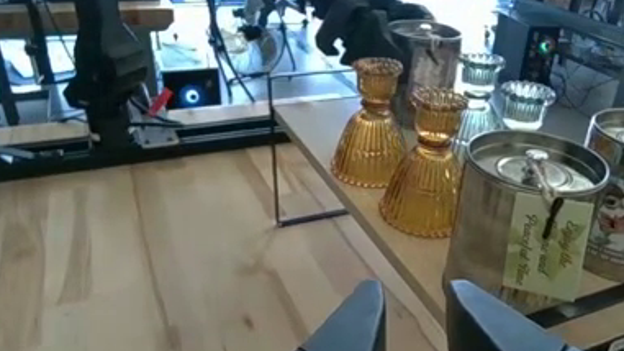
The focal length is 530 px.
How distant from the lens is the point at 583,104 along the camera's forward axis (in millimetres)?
3347

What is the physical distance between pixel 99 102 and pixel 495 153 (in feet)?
1.95

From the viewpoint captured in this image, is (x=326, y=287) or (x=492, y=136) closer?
(x=492, y=136)

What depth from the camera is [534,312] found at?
0.25m

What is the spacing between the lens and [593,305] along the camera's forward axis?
0.25m

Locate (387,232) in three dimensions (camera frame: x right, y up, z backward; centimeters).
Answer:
(5.4, -4.0, -37.1)

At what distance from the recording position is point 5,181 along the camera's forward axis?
72.9cm

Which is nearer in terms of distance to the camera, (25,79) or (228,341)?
(228,341)

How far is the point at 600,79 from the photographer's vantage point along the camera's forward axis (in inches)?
134.25

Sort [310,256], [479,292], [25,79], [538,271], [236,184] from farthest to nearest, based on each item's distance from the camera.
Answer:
[25,79], [236,184], [310,256], [538,271], [479,292]

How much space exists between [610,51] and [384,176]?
3567mm

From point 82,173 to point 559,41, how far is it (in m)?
3.51

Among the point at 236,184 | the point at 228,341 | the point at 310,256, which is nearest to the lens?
the point at 228,341

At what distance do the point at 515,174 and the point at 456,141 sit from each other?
0.11 m

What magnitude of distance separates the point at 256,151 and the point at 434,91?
475mm

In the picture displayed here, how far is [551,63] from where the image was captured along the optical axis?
11.212ft

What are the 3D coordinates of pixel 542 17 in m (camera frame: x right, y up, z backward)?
(1.492, 1.019, -3.335)

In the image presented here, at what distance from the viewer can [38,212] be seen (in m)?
0.66

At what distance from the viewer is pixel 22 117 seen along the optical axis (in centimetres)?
287.7

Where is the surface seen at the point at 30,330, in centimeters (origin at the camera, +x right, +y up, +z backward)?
(-24.7, -13.8, -48.7)

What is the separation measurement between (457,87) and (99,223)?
440mm

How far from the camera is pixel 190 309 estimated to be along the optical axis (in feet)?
1.68
